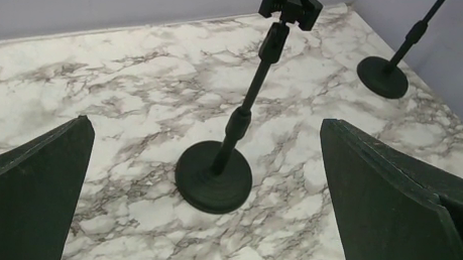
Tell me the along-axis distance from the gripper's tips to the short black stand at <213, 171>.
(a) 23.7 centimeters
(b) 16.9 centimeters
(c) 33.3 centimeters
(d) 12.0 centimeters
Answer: b
